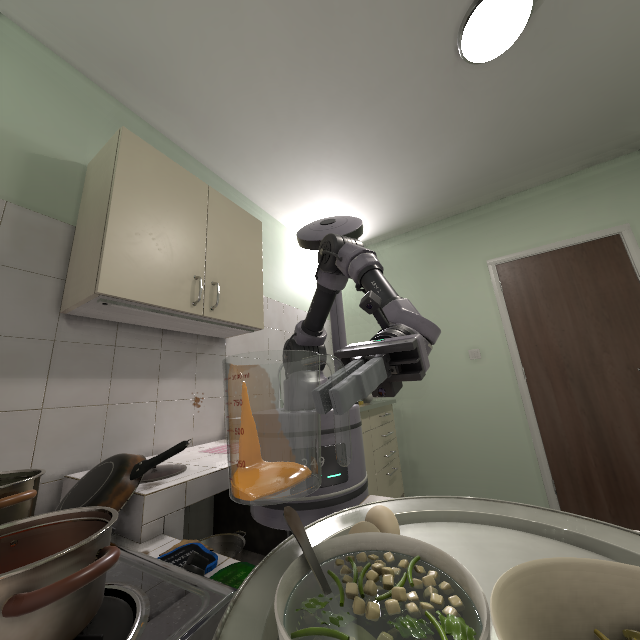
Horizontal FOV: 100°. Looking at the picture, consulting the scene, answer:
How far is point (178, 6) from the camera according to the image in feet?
3.619

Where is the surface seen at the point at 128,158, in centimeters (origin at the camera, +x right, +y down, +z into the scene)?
(-76.7, -64.7, 107.1)

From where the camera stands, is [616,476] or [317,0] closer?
[317,0]

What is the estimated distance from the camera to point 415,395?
8.224ft

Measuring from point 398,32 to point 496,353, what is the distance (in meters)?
2.196

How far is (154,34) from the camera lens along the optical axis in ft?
3.876

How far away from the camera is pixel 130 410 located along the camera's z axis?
1.192 metres

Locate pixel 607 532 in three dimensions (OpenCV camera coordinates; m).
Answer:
(0.382, 0.282, 0.355)

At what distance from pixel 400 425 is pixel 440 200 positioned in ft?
6.877

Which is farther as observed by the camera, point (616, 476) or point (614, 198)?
point (614, 198)

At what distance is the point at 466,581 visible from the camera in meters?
0.223

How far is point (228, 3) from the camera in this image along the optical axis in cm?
110.5

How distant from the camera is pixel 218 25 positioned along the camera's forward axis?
3.832 feet

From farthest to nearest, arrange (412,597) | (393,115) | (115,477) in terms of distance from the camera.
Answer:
1. (393,115)
2. (115,477)
3. (412,597)

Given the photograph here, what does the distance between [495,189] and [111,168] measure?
270.5cm

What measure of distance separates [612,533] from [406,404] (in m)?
2.284

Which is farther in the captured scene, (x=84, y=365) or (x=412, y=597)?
(x=84, y=365)

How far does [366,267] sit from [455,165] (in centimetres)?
202.4

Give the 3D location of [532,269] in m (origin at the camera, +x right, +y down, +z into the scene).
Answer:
(1.758, -0.418, 2.213)

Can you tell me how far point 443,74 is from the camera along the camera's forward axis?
141.8cm

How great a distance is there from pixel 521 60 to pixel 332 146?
105.5cm

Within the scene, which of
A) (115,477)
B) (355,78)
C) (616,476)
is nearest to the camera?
(115,477)

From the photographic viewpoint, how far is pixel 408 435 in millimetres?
2475
